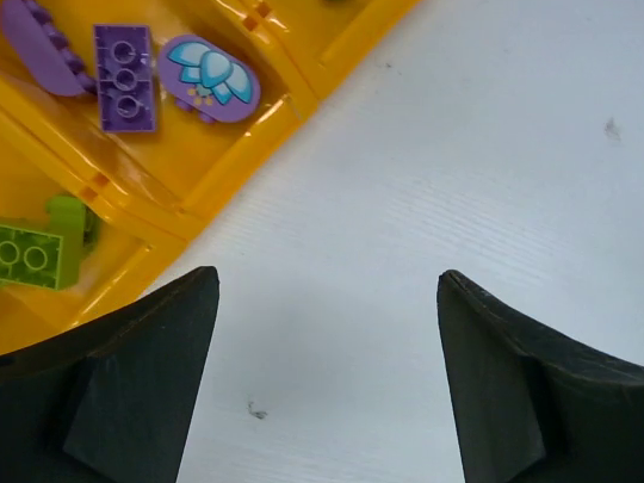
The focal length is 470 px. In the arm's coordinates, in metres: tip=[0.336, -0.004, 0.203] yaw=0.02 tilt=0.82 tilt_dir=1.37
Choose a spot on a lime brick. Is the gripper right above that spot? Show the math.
Lime brick: pixel (18, 252)
Going straight down, the gripper lands at: (275, 225)
Offset right in the image ≈ -0.142 m
Offset up in the image ≈ -0.006 m
Image right, in the arm's axes = (cos(yaw), sin(yaw)) = (cos(0.02), sin(0.02)) = (1.000, 0.020)
Image up, in the arm's axes = (-sin(yaw), cos(yaw)) = (-0.020, 1.000)
Move = offset right * image right + offset up * image up = -0.142 * (1.000, 0.020) + (-0.006) * (-0.020, 1.000) = (-0.142, -0.009) m
Target = tip + move = (0.336, -0.004) + (-0.142, -0.009) = (0.194, -0.013) m
Length of the move = sqrt((-0.142)^2 + (-0.009)^2) = 0.142 m
Lined up (within 0.02 m)? 0.142 >= 0.02, so no
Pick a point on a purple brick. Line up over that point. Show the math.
Purple brick: pixel (123, 75)
Going straight down, the gripper lands at: (275, 225)
Offset right in the image ≈ -0.093 m
Offset up in the image ≈ 0.096 m
Image right, in the arm's axes = (cos(yaw), sin(yaw)) = (cos(0.02), sin(0.02)) = (1.000, 0.020)
Image up, in the arm's axes = (-sin(yaw), cos(yaw)) = (-0.020, 1.000)
Move = offset right * image right + offset up * image up = -0.093 * (1.000, 0.020) + 0.096 * (-0.020, 1.000) = (-0.095, 0.094) m
Target = tip + move = (0.336, -0.004) + (-0.095, 0.094) = (0.241, 0.090) m
Length of the move = sqrt((-0.095)^2 + 0.094^2) = 0.134 m
Lined up before the move (within 0.02 m)? 0.134 >= 0.02, so no
